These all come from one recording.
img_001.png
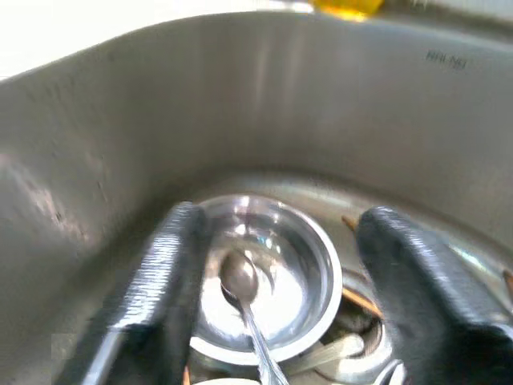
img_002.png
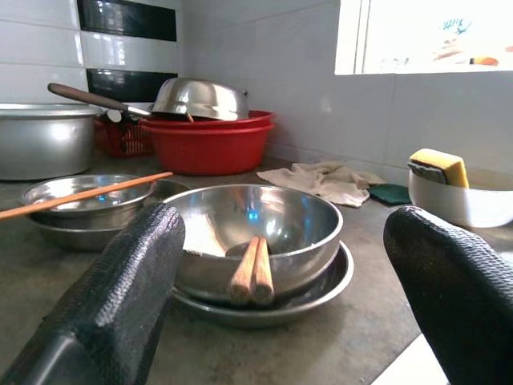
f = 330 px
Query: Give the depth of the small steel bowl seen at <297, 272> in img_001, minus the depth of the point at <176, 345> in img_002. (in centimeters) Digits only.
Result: 8.6
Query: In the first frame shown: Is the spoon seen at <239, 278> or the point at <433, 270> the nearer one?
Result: point at <433, 270>
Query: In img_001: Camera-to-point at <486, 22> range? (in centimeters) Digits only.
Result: 25.8
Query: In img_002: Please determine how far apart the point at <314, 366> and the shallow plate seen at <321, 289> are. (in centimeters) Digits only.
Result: 4.9
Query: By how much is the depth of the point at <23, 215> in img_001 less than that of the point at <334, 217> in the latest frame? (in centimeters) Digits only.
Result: 5.9
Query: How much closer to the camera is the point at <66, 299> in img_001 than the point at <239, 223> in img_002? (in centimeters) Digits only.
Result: 5.8
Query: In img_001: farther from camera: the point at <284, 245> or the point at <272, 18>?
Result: point at <284, 245>
